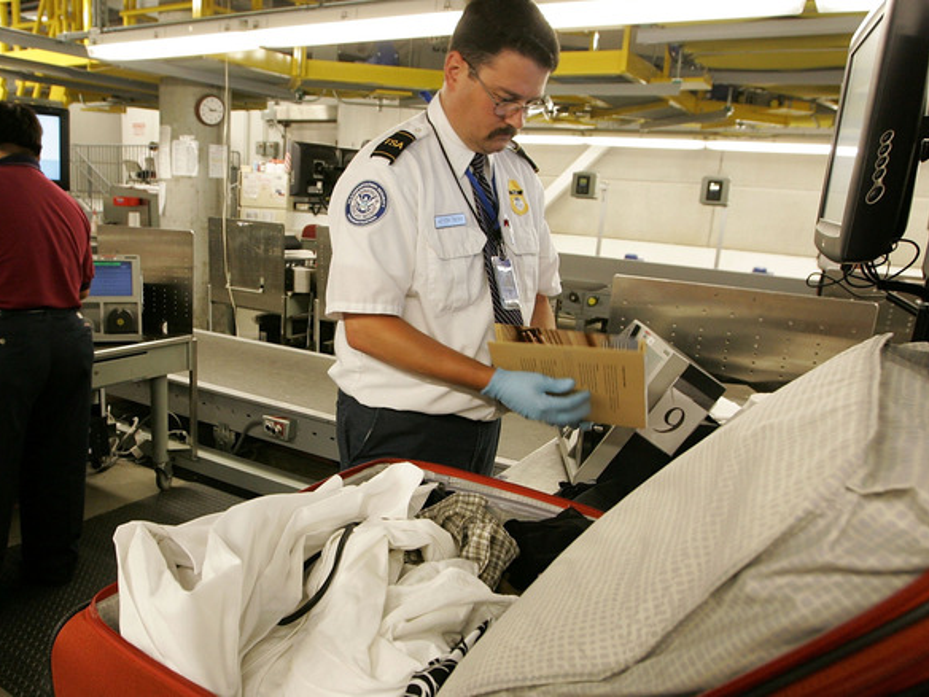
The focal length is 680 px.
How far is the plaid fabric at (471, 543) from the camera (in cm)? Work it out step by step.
Opposite edges: (434, 491), (509, 566)
True span ≈ 14.8 cm
Span in the image = √((509 - 434)² + (566 - 491)²) = 106 px
Depth = focal length · true span / span in the image = 680 · 14.8 / 106 = 94.9 cm
